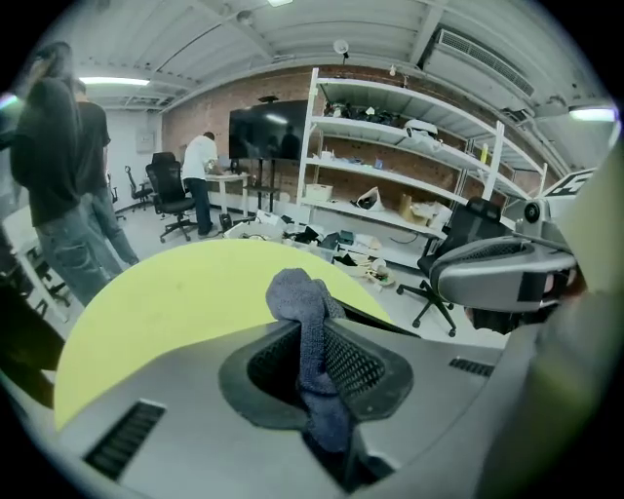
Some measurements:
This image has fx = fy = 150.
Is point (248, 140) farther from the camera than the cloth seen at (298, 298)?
yep
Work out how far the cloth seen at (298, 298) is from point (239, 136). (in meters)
2.53
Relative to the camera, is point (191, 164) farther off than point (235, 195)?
nope
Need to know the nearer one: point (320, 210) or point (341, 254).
point (341, 254)
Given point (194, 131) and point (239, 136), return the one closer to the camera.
point (239, 136)
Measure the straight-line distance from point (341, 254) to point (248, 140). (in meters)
2.00
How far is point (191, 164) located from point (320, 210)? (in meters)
1.89
